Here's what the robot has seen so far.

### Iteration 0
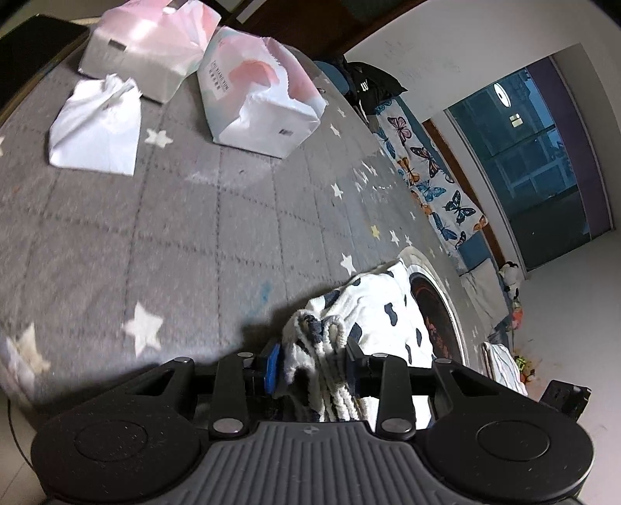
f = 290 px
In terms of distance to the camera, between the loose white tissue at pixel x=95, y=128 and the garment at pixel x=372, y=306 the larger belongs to the garment.
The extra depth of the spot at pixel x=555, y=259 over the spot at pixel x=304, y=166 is 2.17 meters.

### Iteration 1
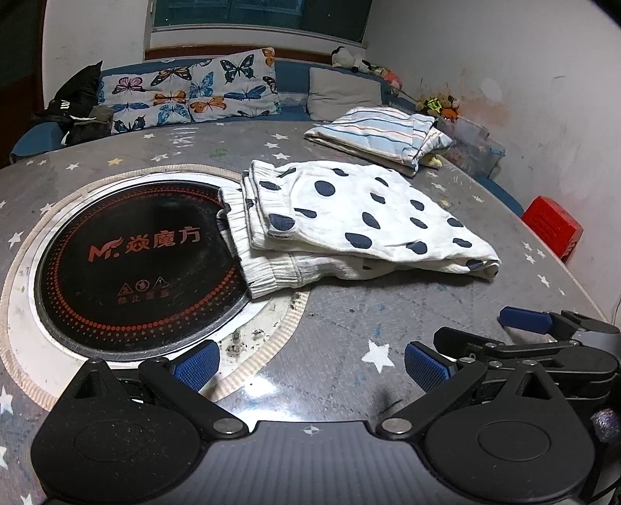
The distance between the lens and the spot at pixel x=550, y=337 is 0.23 meters.
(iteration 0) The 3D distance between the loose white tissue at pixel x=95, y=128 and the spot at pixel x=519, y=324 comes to 3.04 meters.
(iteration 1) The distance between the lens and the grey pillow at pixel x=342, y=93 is 1.76 meters.
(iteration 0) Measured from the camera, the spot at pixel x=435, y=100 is 1.70 meters away.
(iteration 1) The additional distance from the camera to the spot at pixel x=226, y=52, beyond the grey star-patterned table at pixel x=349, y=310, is 1.43 meters.
